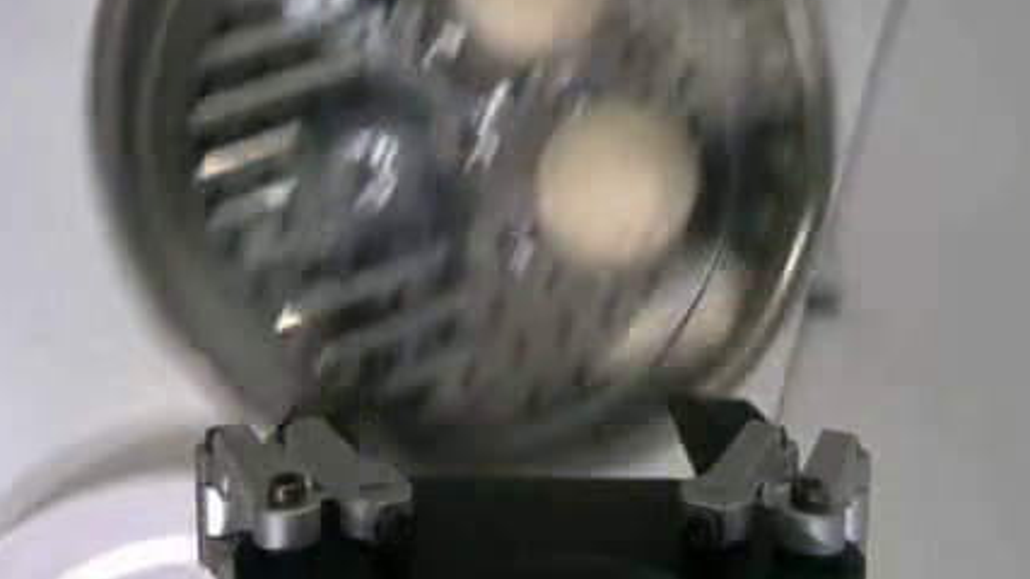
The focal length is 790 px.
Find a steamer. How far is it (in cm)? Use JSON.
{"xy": [259, 131], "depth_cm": 35.9}
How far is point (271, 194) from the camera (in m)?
0.360
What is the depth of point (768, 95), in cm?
34.4
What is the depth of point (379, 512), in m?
0.146
